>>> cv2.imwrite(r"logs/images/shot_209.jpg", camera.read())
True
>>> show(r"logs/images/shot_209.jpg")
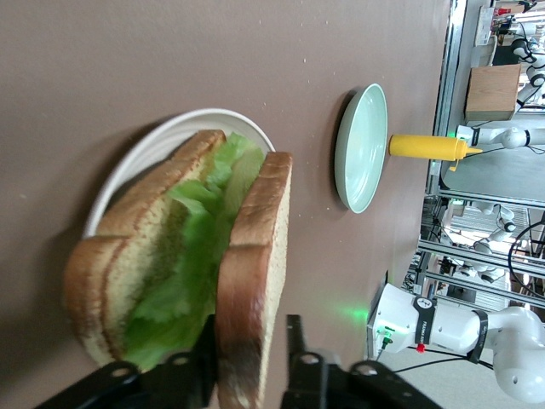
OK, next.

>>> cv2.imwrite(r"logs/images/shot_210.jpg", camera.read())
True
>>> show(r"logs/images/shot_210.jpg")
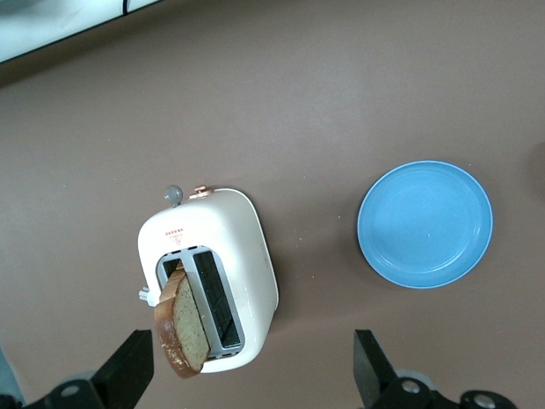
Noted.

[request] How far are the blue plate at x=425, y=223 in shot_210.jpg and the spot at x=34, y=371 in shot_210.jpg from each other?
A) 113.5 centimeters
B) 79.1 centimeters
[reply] B
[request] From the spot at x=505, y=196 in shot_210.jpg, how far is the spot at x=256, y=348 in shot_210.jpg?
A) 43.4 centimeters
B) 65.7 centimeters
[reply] A
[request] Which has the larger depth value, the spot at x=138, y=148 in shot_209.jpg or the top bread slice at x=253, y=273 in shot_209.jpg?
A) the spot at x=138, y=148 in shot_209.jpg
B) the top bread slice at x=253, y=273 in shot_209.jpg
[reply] A
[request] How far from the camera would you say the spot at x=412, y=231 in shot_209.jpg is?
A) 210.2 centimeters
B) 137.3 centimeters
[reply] B
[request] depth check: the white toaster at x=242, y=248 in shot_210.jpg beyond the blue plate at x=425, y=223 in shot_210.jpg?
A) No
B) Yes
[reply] A
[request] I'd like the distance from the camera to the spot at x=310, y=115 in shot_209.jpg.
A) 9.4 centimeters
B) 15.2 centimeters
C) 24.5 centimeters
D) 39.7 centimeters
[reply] D
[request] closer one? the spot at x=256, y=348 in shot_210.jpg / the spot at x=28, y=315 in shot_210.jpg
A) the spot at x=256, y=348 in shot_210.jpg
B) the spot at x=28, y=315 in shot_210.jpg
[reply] A
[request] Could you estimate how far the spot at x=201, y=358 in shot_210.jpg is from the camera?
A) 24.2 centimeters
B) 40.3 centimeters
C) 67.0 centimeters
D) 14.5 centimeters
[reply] B
